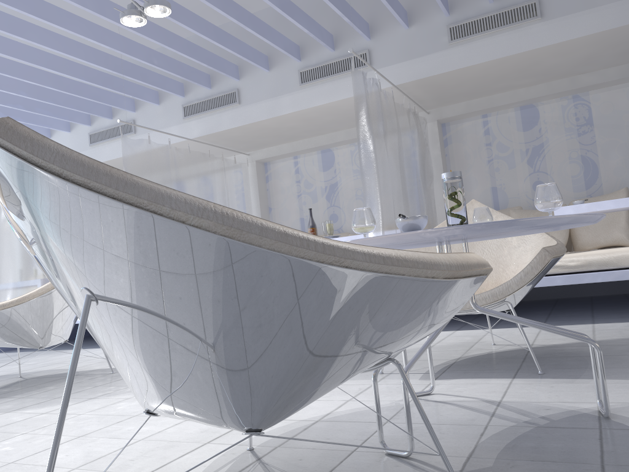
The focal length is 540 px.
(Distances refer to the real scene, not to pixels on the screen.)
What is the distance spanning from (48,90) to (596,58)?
5.13 meters

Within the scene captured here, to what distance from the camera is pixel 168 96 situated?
584 cm

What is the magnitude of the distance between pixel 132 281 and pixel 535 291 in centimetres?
489

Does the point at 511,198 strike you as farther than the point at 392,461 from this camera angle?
Yes

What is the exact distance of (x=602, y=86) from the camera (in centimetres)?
501

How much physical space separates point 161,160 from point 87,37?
4.31 feet

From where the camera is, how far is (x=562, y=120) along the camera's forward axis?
5196 millimetres

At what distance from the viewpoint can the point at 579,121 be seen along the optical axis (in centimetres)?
513

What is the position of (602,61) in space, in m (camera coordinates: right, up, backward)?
(2.45, 1.49, -4.65)

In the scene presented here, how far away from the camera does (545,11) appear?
4163 millimetres

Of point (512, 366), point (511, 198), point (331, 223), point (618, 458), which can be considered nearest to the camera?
point (618, 458)

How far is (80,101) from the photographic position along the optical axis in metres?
5.83

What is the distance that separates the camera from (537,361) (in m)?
2.06

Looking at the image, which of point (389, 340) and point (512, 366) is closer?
point (389, 340)

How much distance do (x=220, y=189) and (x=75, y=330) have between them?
8.42 feet

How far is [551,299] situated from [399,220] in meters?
4.15

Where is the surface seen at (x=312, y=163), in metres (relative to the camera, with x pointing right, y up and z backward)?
(-0.03, 0.85, -6.40)

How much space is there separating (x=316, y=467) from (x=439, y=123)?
4827mm

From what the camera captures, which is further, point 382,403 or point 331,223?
point 331,223

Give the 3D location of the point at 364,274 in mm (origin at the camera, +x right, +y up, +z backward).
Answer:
(71, -55, -778)

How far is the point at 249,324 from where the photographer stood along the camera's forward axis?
80 centimetres

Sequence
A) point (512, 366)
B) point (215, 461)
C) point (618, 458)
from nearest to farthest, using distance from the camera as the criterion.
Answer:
point (618, 458) < point (215, 461) < point (512, 366)

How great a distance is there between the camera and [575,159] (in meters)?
5.14
